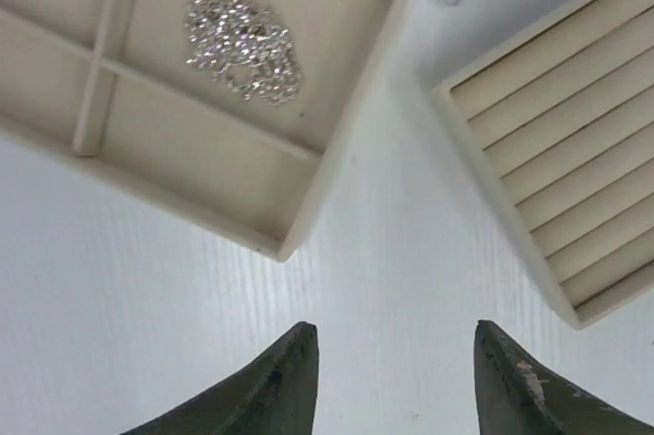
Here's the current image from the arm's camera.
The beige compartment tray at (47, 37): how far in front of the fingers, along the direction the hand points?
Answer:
15.2 cm
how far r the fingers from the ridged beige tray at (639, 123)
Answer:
18.0 cm
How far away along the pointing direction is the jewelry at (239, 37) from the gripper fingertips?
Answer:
16.0 cm
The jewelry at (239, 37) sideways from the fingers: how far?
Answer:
left by 7.1 cm
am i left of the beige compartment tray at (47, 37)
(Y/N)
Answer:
N
